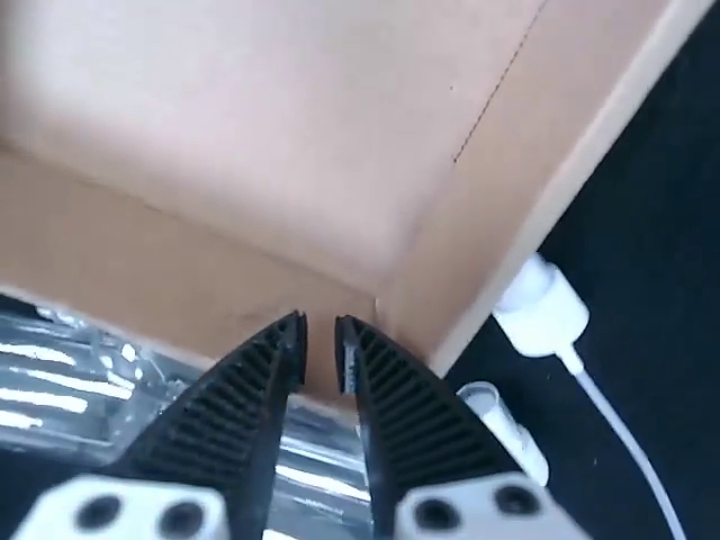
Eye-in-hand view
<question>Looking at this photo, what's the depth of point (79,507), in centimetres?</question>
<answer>7.1 cm</answer>
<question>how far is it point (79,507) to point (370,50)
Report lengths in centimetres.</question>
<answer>11.1 cm</answer>
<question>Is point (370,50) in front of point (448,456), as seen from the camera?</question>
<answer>No</answer>
